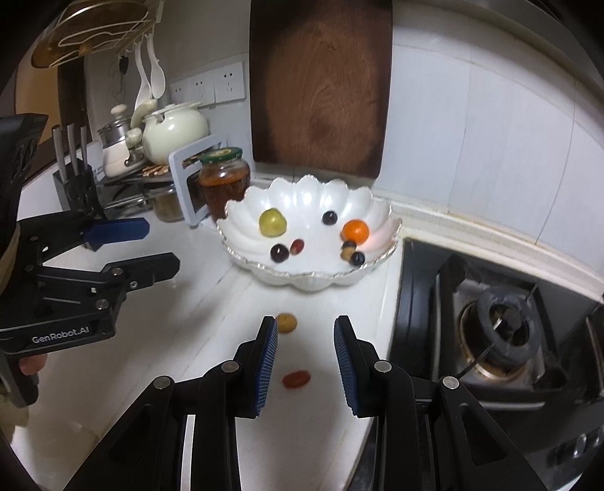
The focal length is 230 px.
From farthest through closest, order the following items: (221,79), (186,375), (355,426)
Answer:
(221,79) > (186,375) > (355,426)

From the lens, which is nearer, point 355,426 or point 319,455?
point 319,455

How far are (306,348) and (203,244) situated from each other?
0.279 meters

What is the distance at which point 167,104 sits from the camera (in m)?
0.462

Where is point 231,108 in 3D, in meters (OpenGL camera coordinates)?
(-0.168, 0.346, -0.431)

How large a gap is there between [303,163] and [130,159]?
1.412ft

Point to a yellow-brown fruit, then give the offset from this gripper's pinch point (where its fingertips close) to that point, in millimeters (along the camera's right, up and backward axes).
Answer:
(286,323), offset (-22, -36, -130)

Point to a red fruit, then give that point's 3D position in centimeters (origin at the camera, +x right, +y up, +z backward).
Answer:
[297, 379], at (-0.8, -12.2, -21.5)

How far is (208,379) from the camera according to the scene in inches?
2.65

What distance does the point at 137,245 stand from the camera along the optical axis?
1.364 feet

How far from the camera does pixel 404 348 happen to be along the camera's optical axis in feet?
0.803

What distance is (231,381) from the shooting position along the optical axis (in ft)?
0.227

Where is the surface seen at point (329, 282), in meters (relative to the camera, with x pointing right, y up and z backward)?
(0.028, -0.026, -0.268)

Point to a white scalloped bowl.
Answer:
(380,215)

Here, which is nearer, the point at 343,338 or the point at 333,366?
the point at 343,338

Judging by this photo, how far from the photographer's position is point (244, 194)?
41.7cm

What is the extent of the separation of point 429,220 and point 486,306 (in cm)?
24.1

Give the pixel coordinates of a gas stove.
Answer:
(502, 324)

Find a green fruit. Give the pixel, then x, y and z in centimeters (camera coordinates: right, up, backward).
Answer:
(272, 223), at (-5.4, 6.1, -38.1)

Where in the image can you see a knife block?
(73,181)

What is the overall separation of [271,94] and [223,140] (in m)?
0.169

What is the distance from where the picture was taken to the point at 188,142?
399mm

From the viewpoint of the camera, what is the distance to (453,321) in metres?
0.214
